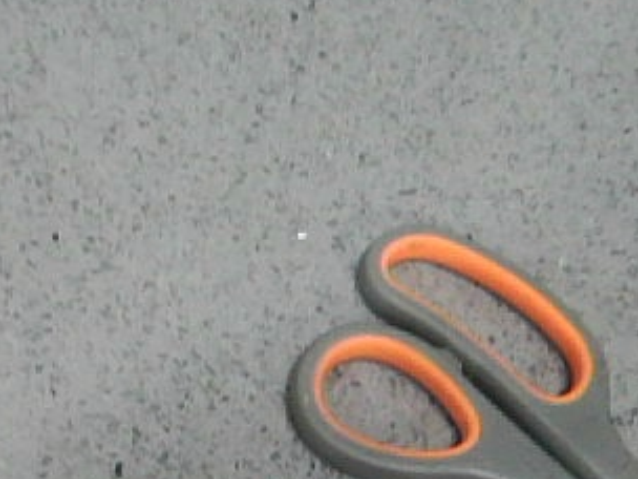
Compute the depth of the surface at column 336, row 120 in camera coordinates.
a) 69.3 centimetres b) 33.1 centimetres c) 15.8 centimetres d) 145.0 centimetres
b)
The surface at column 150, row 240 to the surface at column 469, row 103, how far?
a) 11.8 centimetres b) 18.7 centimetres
a)
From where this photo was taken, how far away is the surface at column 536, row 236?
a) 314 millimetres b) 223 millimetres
a)
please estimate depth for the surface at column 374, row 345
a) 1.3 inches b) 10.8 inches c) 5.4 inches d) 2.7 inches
b)
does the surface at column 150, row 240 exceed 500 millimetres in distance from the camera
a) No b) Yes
a)
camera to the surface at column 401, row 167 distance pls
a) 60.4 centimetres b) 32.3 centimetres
b)
